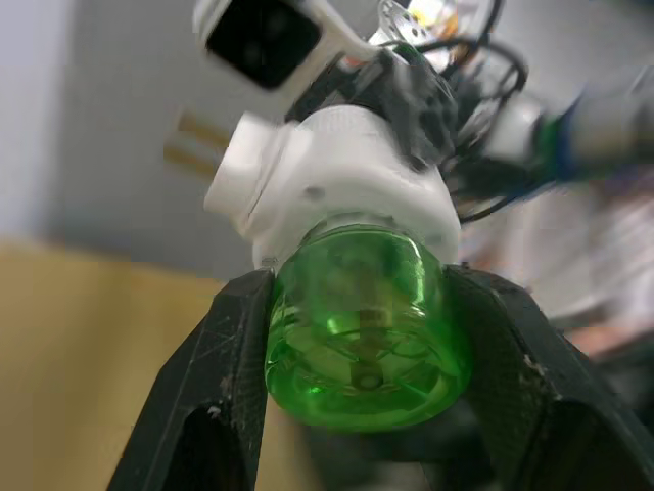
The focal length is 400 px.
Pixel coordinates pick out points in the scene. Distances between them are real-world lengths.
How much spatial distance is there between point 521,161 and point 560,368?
265 mm

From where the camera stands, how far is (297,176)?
0.360 feet

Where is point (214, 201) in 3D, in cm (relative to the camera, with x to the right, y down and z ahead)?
(-3.2, -1.3, 11.6)

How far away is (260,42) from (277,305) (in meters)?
0.134

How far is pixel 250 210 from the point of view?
115 mm

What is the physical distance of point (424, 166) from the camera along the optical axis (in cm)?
11.6

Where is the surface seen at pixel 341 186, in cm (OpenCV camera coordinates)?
(0.4, -1.5, 10.3)

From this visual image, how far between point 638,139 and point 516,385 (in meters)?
0.251

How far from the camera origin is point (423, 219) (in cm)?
10.5

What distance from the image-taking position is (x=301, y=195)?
0.347 ft

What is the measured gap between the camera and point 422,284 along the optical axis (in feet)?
0.269

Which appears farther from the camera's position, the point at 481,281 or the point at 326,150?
the point at 326,150

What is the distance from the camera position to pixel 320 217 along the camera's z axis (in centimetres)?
10.7

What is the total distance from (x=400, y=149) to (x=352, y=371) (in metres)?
0.064

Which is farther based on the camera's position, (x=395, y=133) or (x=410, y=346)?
(x=395, y=133)

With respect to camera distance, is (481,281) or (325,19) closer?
(481,281)

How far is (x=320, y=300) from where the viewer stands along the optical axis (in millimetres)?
80

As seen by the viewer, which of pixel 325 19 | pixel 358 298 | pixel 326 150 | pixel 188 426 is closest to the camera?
pixel 188 426

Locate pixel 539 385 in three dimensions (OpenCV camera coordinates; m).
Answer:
(0.031, 0.021, 0.059)

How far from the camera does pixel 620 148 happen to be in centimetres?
24.7

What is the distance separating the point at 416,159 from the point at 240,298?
0.066 metres

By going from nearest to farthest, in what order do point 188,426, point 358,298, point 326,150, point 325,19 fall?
point 188,426 < point 358,298 < point 326,150 < point 325,19
